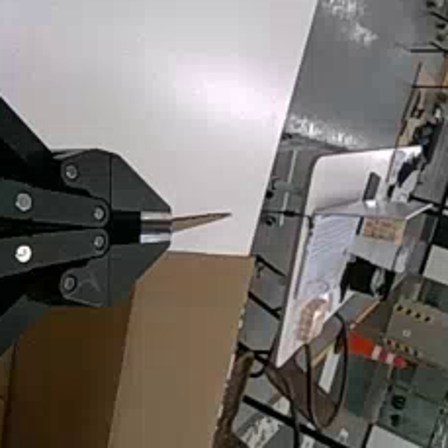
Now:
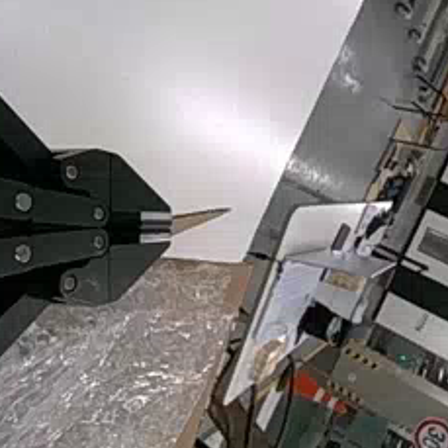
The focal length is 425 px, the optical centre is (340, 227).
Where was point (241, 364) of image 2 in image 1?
[287, 326]
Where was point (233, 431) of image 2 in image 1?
[294, 391]
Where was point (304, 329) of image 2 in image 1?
[347, 286]
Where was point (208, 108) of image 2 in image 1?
[183, 34]
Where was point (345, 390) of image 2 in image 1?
[401, 345]
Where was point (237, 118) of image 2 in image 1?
[221, 45]
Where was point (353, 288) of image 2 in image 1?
[392, 238]
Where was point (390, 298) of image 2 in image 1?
[435, 251]
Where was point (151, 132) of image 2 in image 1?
[120, 63]
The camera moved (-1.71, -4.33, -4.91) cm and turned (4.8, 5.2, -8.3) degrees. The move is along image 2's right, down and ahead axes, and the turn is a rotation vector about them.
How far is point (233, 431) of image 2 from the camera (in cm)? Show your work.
Same point in image 1: (294, 391)
Lens distortion: small
Without the rotation = (294, 391) rotated by (-4.8, -5.2, 8.3) degrees = (225, 425)
Shift in x = 225 - 233 = -8 px, too small to triangulate
Estimated depth: about 187.4 cm
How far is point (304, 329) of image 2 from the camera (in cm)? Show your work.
Same point in image 1: (347, 286)
Lens distortion: small
Without the rotation = (347, 286) rotated by (-4.8, -5.2, 8.3) degrees = (297, 321)
Shift in y = 321 - 329 = -8 px, too small to triangulate
Estimated depth: about 156.6 cm
